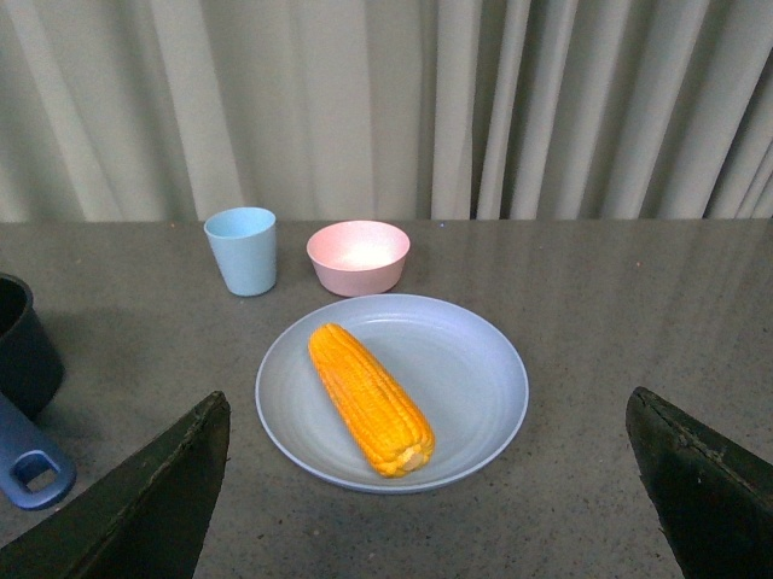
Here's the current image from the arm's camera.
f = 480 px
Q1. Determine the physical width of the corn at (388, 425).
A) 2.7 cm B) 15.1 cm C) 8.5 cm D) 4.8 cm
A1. D

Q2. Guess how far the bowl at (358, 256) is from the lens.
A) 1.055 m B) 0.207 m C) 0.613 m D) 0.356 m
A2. C

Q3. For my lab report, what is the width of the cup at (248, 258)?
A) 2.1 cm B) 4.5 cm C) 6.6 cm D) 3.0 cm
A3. C

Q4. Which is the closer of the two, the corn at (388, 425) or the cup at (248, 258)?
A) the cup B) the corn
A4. B

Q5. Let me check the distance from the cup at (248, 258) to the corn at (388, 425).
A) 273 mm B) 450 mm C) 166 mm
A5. A

